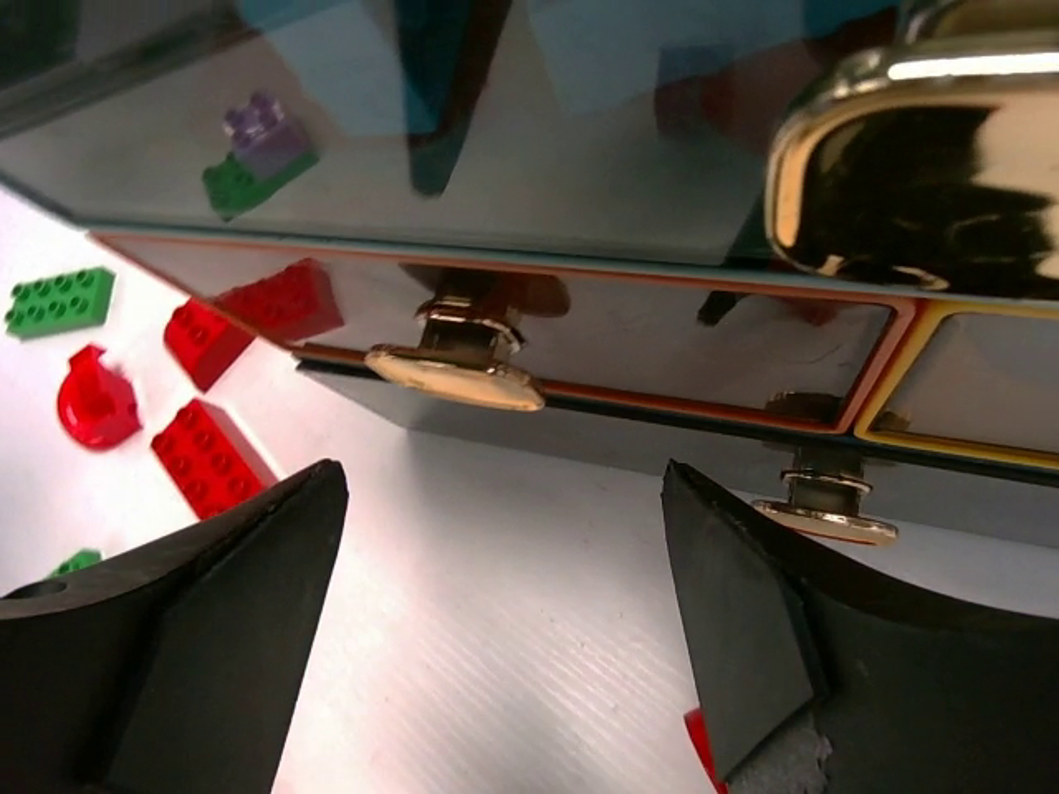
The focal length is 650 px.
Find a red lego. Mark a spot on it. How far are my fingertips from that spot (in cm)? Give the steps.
Where the fingertips would meet: at (502, 478), depth ~ 14.9 cm
Red lego: at (204, 450), depth ~ 28.8 cm
Forward = object depth - fingertip depth = 28.8 - 14.9 = 13.9 cm
Right of the fingertips ~ -13.9 cm
Down from the fingertips ~ 0.3 cm
Straight-line distance = sqrt(forward**2 + right**2 + down**2) = sqrt(13.9**2 + (-13.9)**2 + 0.3**2) = 19.7 cm
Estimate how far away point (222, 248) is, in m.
0.125
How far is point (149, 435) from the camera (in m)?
0.325
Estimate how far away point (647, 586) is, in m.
0.233
